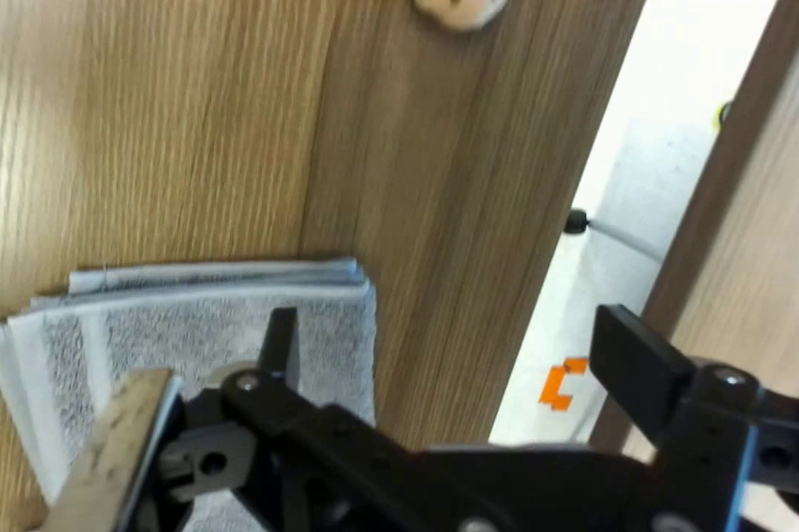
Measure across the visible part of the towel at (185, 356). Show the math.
True span: about 18.7 cm
Edges: (5, 401), (374, 310)
Span in pixels = sqrt((374 - 5)^2 + (401 - 310)^2) = 380 px
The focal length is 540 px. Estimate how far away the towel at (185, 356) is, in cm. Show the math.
Distance = focal length * true span / span in pixels = 540 * 18.7 / 380 = 26.6 cm
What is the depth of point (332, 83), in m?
0.258
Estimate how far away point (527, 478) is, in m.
0.086
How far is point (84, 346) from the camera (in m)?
0.258
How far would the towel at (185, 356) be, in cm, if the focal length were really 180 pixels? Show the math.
Distance = focal length * true span / span in pixels = 180 * 18.7 / 380 = 8.9 cm
